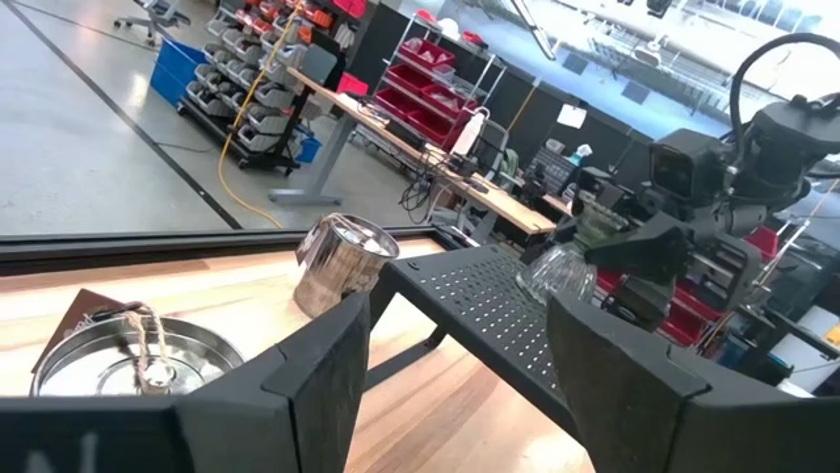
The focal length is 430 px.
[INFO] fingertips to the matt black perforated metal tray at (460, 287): 177 millimetres
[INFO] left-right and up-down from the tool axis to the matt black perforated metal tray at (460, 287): right 14 millimetres, then down 71 millimetres
